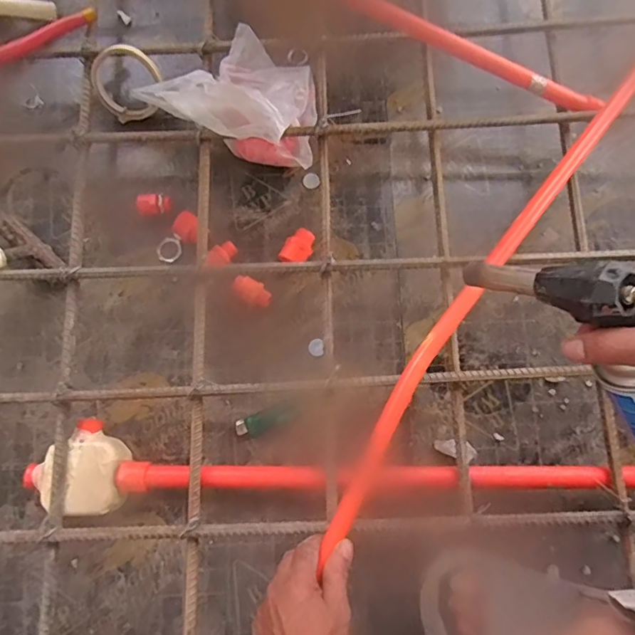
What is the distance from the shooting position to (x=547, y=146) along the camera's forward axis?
0.70 meters

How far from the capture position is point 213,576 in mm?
610

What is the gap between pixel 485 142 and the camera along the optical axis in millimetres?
701

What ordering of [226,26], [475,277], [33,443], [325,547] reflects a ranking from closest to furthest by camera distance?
[475,277] < [325,547] < [33,443] < [226,26]

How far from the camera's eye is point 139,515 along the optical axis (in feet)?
1.99

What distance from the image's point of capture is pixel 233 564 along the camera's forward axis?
0.60 metres

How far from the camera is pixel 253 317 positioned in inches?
25.65

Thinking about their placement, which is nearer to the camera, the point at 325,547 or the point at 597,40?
the point at 325,547

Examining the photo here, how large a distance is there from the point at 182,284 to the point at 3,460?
30.7 cm

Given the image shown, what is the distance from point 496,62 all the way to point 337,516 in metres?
0.54

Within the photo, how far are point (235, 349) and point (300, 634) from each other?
32.9 centimetres

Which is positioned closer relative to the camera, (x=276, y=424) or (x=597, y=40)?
(x=276, y=424)

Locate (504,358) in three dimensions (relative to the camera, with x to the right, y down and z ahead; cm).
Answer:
(23.8, 5.2, 64.3)

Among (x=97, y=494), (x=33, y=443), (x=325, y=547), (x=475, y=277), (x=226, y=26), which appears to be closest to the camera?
(x=475, y=277)

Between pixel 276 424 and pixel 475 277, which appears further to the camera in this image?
pixel 276 424

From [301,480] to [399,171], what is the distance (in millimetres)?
420

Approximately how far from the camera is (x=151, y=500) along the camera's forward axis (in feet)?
2.00

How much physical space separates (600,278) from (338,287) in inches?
14.28

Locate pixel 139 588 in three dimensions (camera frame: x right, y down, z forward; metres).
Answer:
(-0.208, 0.318, 0.593)

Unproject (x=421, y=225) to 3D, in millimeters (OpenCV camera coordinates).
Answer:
(137, -122, 670)

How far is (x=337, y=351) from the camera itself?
0.64 m

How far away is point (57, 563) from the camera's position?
58.6 centimetres

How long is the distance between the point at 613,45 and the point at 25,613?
3.624ft
